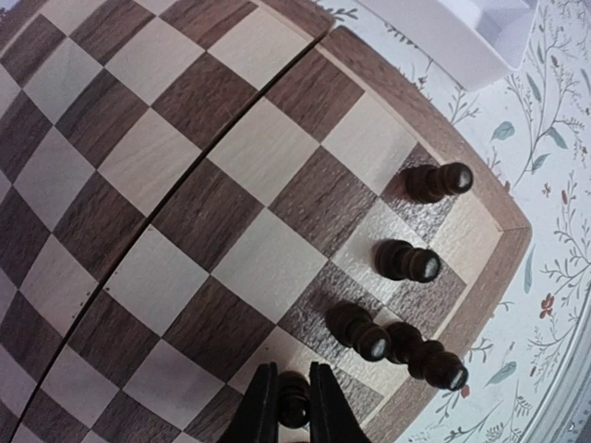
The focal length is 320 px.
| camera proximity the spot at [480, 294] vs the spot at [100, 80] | The spot at [100, 80] |
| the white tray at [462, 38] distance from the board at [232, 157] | 5 inches |
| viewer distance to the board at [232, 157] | 4 inches |
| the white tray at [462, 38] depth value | 5 inches |
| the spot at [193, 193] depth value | 4 inches |
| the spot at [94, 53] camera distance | 4 inches |
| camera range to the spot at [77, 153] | 4 inches |
